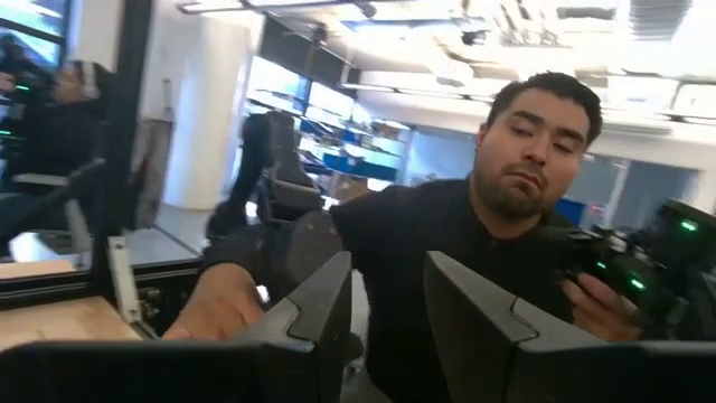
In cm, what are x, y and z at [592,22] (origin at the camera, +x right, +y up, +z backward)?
(198.4, 155.6, -306.5)

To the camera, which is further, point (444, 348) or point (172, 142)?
point (172, 142)

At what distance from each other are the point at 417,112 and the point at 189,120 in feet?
10.097

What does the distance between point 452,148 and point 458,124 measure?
1.138 feet

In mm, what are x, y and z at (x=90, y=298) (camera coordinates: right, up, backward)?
(-467, -161, -620)

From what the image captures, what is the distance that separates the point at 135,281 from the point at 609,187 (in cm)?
513.0

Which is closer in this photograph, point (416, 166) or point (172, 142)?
point (172, 142)

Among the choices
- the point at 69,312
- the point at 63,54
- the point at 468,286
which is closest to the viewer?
the point at 468,286

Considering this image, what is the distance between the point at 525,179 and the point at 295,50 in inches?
202.26

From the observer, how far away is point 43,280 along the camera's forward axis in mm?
602

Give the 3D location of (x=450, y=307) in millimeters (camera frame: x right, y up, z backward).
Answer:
(21, -24, -84)

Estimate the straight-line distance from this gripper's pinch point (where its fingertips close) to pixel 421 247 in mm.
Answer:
500

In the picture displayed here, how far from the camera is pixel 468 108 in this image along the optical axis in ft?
16.826

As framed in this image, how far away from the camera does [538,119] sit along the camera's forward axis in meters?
0.530

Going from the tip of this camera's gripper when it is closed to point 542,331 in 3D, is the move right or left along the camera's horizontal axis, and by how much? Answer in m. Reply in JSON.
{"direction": "right", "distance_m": 0.020}

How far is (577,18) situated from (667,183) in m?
2.422

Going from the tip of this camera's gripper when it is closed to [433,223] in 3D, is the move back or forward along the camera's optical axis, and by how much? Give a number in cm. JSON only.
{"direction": "forward", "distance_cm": 49.8}

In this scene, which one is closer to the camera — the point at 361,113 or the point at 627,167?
the point at 627,167

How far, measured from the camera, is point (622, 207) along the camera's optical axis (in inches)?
170.08

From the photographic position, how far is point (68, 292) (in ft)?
1.970

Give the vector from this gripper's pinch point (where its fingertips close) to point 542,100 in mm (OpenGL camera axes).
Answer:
(260, 175, -425)

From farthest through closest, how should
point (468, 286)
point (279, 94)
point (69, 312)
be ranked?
1. point (279, 94)
2. point (69, 312)
3. point (468, 286)

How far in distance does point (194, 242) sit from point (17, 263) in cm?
295.7

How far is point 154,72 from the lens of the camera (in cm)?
394.5

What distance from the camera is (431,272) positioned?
9.8 cm

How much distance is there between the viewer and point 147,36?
0.585 meters

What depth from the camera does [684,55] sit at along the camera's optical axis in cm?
301.6
